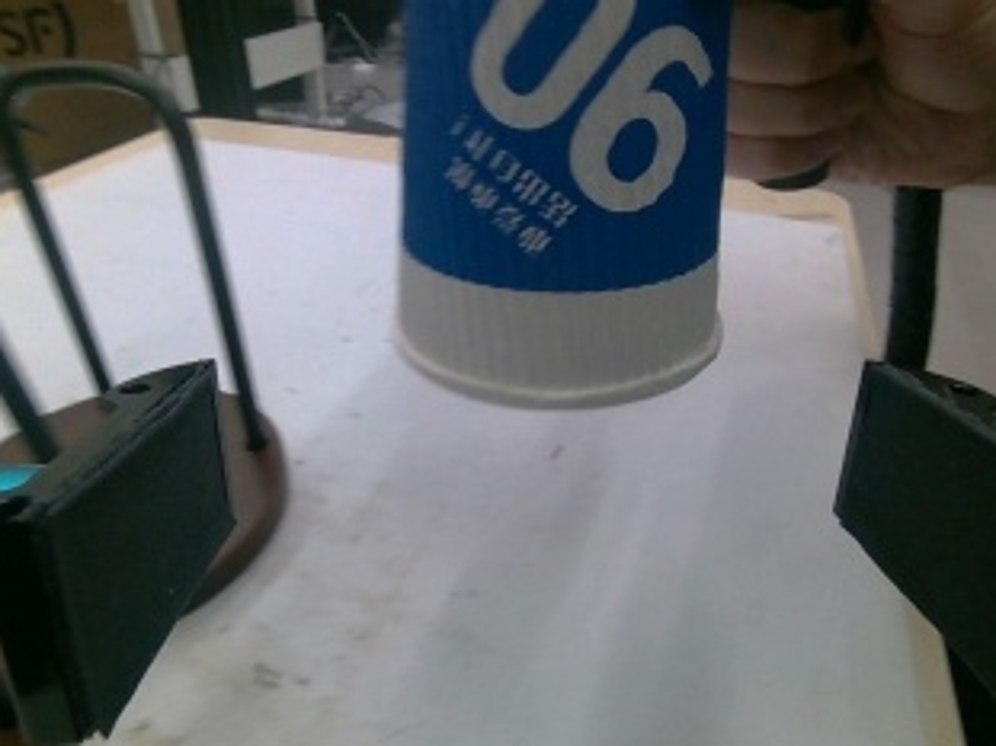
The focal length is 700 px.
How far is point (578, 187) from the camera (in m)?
0.121
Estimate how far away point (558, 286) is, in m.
0.127
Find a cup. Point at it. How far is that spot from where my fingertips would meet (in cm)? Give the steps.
Where the fingertips would meet: pixel (530, 429), depth ≈ 11.4 cm
Cup: pixel (562, 88), depth ≈ 11.5 cm
Forward = object depth - fingertip depth = 11.5 - 11.4 = 0.1 cm
Right of the fingertips ≈ 0.5 cm
Down from the fingertips ≈ -5.6 cm
Straight-line distance = sqrt(forward^2 + right^2 + down^2) = sqrt(0.1^2 + 0.5^2 + (-5.6)^2) = 5.6 cm
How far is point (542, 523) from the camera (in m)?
0.229
